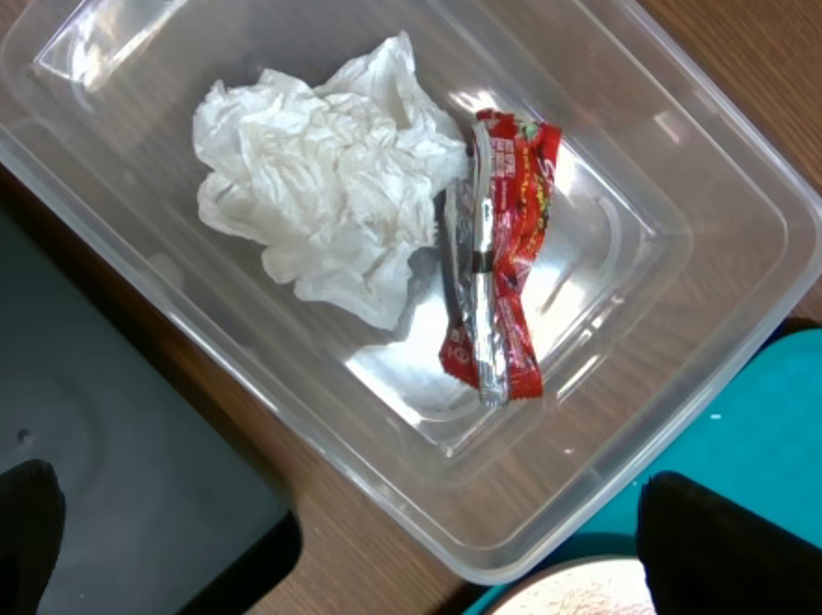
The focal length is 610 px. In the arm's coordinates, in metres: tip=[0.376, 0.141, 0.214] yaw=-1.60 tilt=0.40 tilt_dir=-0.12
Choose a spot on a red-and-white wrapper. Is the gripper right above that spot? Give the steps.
Red-and-white wrapper: pixel (503, 251)
Where the gripper would land: (338, 322)
Offset right in the image: about 0.077 m
Offset up in the image: about 0.037 m
Image right, in the arm's axes = (cos(yaw), sin(yaw)) = (cos(-1.60), sin(-1.60)) = (-0.029, -1.000)
Image up, in the arm's axes = (-sin(yaw), cos(yaw)) = (1.000, -0.029)
Move = offset right * image right + offset up * image up = 0.077 * (-0.029, -1.000) + 0.037 * (1.000, -0.029) = (0.035, -0.078) m
Goal = tip + move = (0.376, 0.141) + (0.035, -0.078) = (0.411, 0.063) m
Length of the move = sqrt(0.035^2 + (-0.078)^2) = 0.085 m
Lined up (within 0.02 m)? 0.085 >= 0.02, so no
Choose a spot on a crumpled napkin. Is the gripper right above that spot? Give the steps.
Crumpled napkin: pixel (313, 181)
Where the gripper would land: (338, 322)
Offset right in the image: about -0.011 m
Offset up in the image: about 0.068 m
Image right, in the arm's axes = (cos(yaw), sin(yaw)) = (cos(-1.60), sin(-1.60)) = (-0.029, -1.000)
Image up, in the arm's axes = (-sin(yaw), cos(yaw)) = (1.000, -0.029)
Move = offset right * image right + offset up * image up = -0.011 * (-0.029, -1.000) + 0.068 * (1.000, -0.029) = (0.068, 0.009) m
Goal = tip + move = (0.376, 0.141) + (0.068, 0.009) = (0.444, 0.150) m
Length of the move = sqrt(0.068^2 + 0.009^2) = 0.069 m
Lined up (within 0.02 m)? 0.069 >= 0.02, so no
